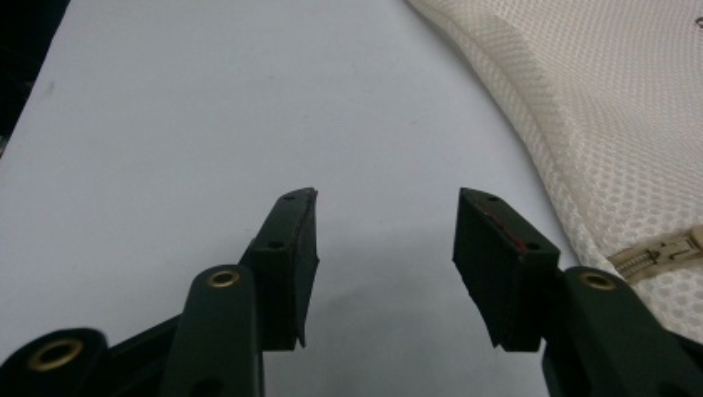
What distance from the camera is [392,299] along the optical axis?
0.396ft

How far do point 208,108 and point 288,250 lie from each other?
0.437ft

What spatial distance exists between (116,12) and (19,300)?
0.199m

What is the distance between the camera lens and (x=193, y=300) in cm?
6.2

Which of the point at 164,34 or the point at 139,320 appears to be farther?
the point at 164,34

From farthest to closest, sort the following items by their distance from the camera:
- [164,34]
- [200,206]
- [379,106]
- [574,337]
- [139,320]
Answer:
[164,34] > [379,106] > [200,206] > [139,320] > [574,337]

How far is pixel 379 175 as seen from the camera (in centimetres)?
15.4

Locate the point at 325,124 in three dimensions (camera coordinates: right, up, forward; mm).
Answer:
(-12, 35, 173)

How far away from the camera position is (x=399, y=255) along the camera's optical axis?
0.131m

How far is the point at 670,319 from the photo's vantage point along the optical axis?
0.370ft

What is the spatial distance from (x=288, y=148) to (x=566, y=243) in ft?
0.389

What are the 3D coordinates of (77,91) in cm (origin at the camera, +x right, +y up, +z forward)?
(-14.0, 5.5, 18.4)

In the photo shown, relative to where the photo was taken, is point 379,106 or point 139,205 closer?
point 139,205

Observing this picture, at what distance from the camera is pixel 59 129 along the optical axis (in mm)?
166

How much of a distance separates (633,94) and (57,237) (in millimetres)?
265

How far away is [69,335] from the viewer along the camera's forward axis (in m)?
0.055

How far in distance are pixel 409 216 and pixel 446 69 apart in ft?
0.350

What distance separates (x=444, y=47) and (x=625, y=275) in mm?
157

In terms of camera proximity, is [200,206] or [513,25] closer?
[200,206]

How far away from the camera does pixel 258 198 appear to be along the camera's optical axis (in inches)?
5.69

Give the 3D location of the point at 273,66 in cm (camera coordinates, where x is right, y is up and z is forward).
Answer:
(-4.3, 7.4, 20.2)

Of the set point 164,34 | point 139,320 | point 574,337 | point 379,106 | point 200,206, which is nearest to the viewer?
point 574,337

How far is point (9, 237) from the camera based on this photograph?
0.433ft
